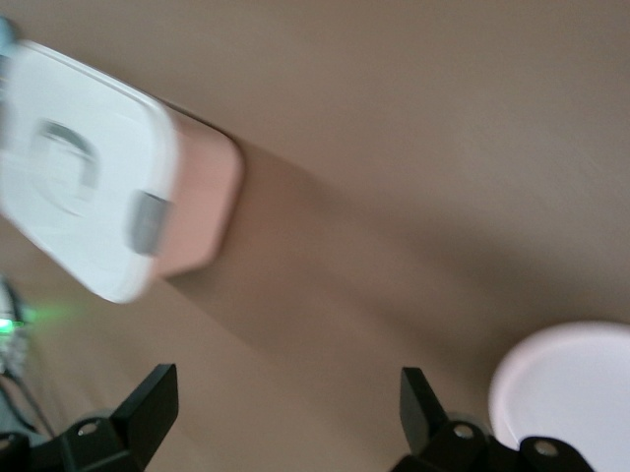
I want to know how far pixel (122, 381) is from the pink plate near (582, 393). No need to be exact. 69 cm
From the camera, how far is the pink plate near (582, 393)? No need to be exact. 35 cm
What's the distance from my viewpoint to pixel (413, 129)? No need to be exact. 41 cm
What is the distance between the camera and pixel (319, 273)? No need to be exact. 47 cm
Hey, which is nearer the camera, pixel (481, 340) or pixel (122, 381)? Pixel (481, 340)
